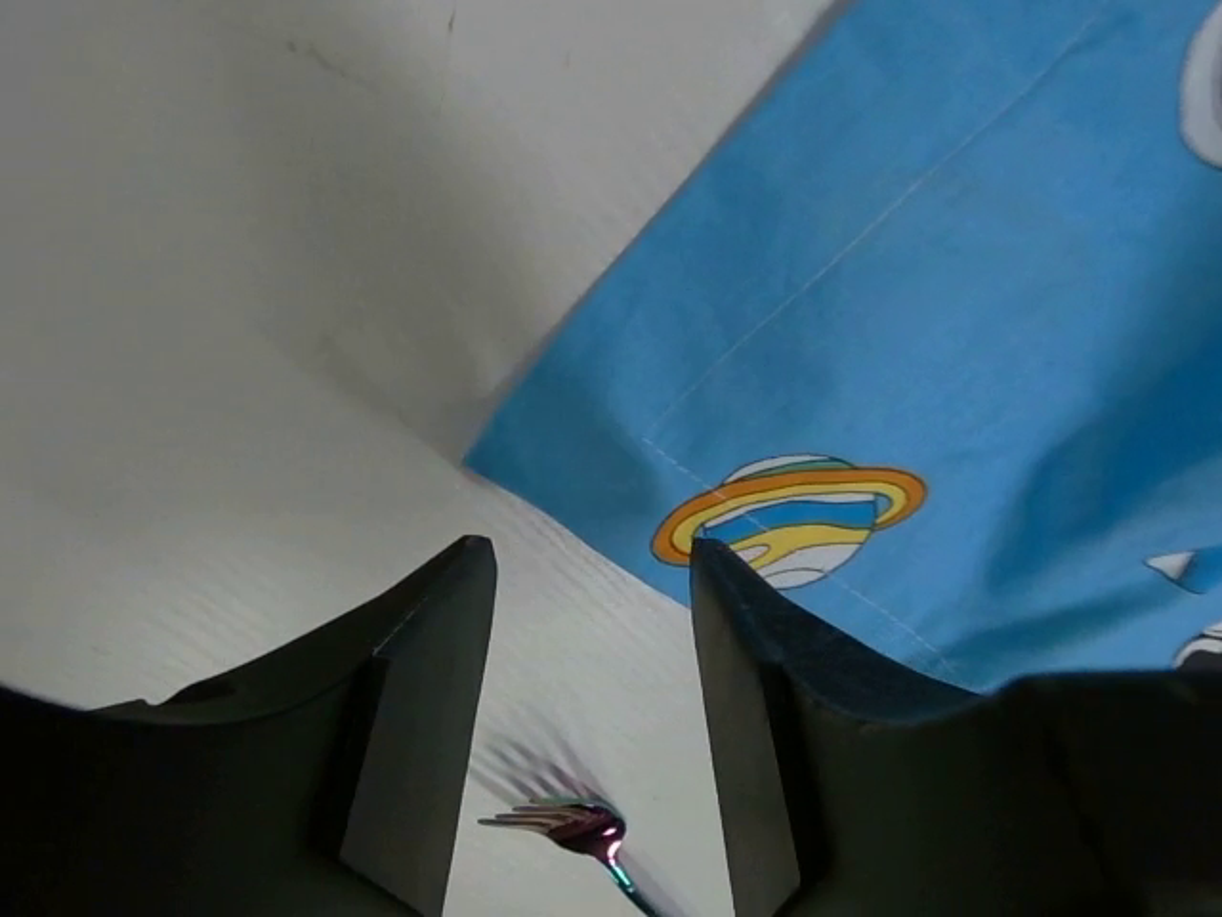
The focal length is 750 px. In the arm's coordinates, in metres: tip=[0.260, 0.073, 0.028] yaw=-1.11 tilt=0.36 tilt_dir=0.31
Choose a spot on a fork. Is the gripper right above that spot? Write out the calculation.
Fork: at (583, 826)
Spot straight below the gripper: (585, 502)
Offset right in the image ≈ -0.004 m
Offset up in the image ≈ -0.123 m
Image right, in the arm's axes = (cos(yaw), sin(yaw)) = (cos(-1.11), sin(-1.11)) = (0.445, -0.896)
Image up, in the arm's axes = (-sin(yaw), cos(yaw)) = (0.896, 0.445)
Move = offset right × image right + offset up × image up = -0.004 × (0.445, -0.896) + (-0.123) × (0.896, 0.445) = (-0.112, -0.051) m
New position = tip + move = (0.260, 0.073) + (-0.112, -0.051) = (0.148, 0.022) m
Length of the move = √((-0.112)² + (-0.051)²) = 0.123 m
Lined up (within 0.02 m)? 0.123 ≥ 0.02, so no
